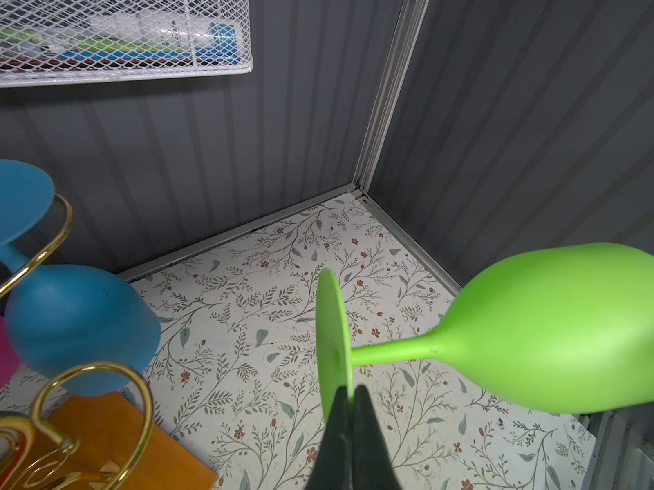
Q: how far away is pixel (607, 179) from the camera in this shot
[centimetres] Answer in a sentence.
A: The camera's distance to pixel (607, 179) comes out to 38.2 centimeters.
Q: how far is it pixel (552, 23) to pixel (162, 195)
[centimetres] Answer in a sentence.
A: Measured in 3D, the distance from pixel (552, 23) to pixel (162, 195) is 65.1 centimeters.
Q: How far does pixel (270, 47) lie from the point of view of this shot in centimetres? Answer in a sentence.
A: Looking through the camera, pixel (270, 47) is about 42.9 centimeters away.
Q: Judging by depth only, is pixel (652, 272) nearer to the viewer than pixel (246, 321)? Yes or no?
A: Yes.
